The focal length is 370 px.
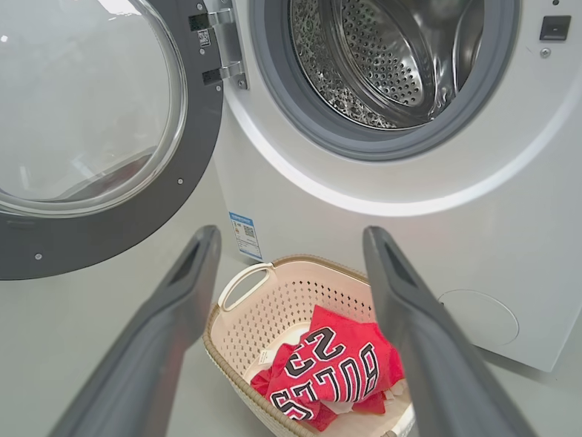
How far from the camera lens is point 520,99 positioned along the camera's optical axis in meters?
0.368

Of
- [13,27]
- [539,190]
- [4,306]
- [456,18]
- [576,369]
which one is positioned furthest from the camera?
[4,306]

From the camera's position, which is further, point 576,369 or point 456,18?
point 456,18

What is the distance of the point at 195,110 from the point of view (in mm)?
499

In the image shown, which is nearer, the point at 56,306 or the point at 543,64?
the point at 543,64

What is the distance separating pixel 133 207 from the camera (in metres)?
0.468

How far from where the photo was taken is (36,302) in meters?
0.764

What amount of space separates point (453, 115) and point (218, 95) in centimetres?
31.5

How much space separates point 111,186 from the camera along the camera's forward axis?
42.7cm

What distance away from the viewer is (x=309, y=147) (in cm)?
54.1

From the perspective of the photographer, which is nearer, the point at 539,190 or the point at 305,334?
the point at 539,190

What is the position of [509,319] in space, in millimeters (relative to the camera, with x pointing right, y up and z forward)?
(289, -133, 484)

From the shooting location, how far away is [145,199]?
47.7cm

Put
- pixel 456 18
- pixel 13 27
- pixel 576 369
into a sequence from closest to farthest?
pixel 13 27
pixel 576 369
pixel 456 18

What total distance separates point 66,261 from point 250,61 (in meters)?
0.361

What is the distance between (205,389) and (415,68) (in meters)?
0.713

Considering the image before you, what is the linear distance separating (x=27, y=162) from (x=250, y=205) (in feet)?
1.158

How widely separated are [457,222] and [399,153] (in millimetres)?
110

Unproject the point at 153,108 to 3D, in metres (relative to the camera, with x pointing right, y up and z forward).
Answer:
(-0.167, 0.133, 0.436)

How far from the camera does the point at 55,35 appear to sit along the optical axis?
0.347m

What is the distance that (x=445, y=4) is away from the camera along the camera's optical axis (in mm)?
671

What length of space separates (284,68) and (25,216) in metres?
0.386

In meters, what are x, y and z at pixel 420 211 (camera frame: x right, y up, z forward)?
(0.165, 0.010, 0.477)
